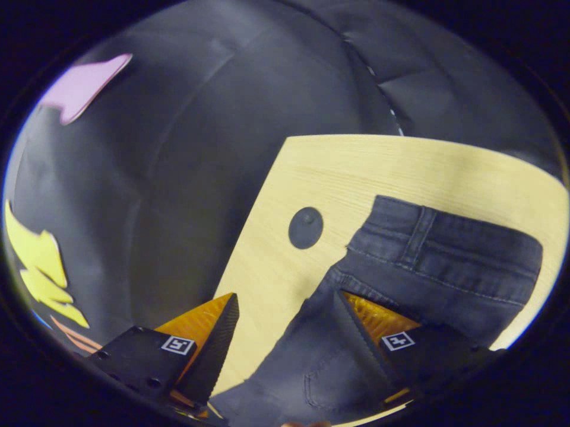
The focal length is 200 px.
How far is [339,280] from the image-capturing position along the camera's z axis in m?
0.143

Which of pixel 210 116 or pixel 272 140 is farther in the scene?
pixel 272 140

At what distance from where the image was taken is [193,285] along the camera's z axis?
0.334m

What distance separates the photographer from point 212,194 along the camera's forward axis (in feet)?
1.043

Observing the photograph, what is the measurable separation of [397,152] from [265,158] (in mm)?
255

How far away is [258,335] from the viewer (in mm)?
208

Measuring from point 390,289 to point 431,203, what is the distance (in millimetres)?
81

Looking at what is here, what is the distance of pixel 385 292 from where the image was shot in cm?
10.9

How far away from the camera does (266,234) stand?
27.4 centimetres

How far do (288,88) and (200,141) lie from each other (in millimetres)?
214

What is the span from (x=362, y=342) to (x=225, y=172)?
330 millimetres

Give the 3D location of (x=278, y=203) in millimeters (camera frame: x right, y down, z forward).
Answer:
(-9, -16, 278)

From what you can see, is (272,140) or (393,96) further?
(393,96)

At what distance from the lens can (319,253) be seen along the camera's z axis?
191 millimetres

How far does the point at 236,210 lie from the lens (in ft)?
1.162

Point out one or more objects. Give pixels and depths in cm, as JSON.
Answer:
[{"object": "jeans", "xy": [437, 254], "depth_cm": 9.0}]

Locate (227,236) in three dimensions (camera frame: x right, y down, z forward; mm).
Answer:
(-113, 52, 357)

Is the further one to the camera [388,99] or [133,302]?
[388,99]
